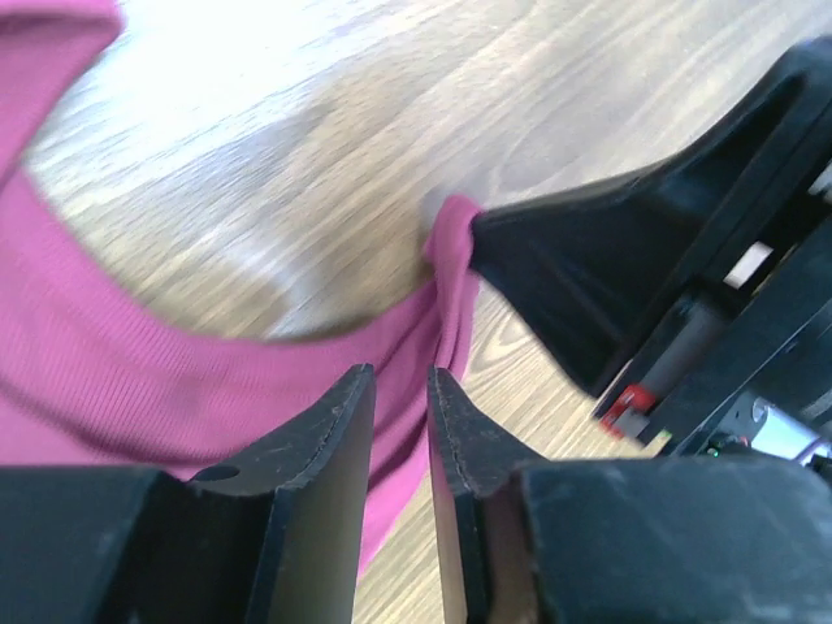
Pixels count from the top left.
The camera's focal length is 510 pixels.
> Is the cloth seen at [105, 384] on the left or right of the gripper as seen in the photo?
left
